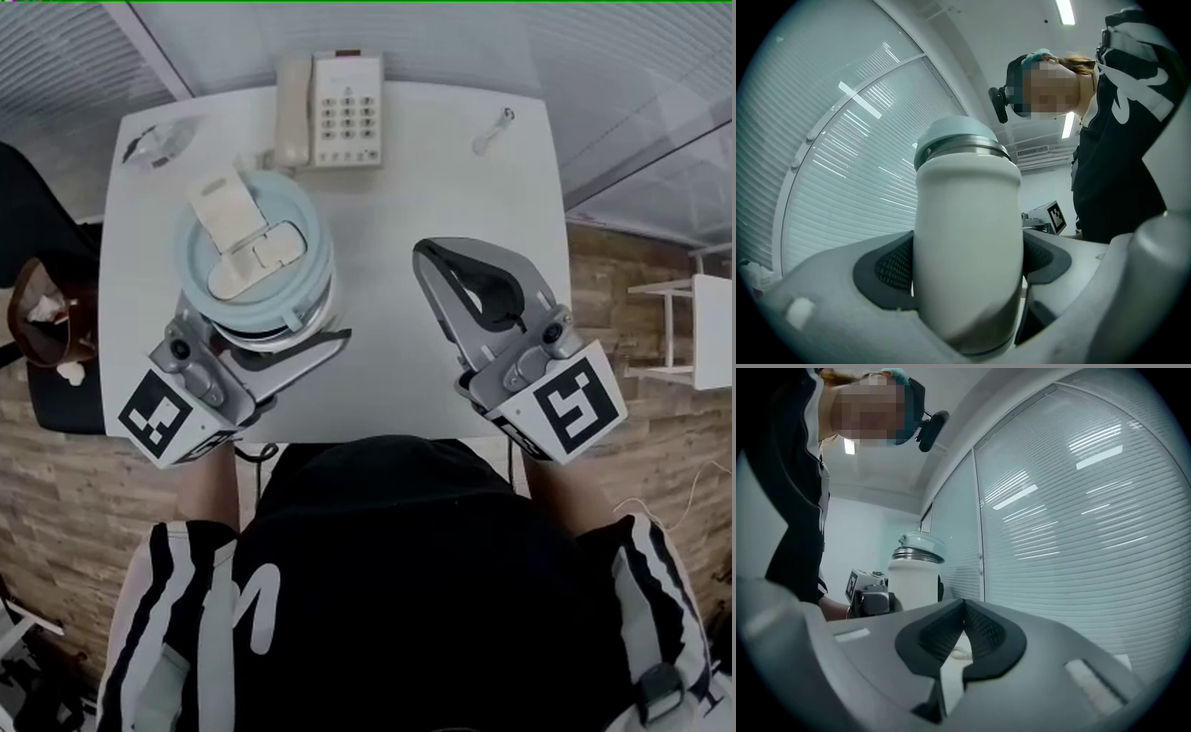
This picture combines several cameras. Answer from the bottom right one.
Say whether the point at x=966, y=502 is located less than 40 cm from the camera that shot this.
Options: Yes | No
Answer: No
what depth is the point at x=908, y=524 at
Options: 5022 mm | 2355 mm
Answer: 2355 mm
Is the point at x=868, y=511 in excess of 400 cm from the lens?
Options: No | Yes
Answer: No
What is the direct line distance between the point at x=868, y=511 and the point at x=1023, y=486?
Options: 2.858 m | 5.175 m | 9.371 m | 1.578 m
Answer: 2.858 m
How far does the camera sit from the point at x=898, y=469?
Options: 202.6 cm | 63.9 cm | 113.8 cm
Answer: 202.6 cm
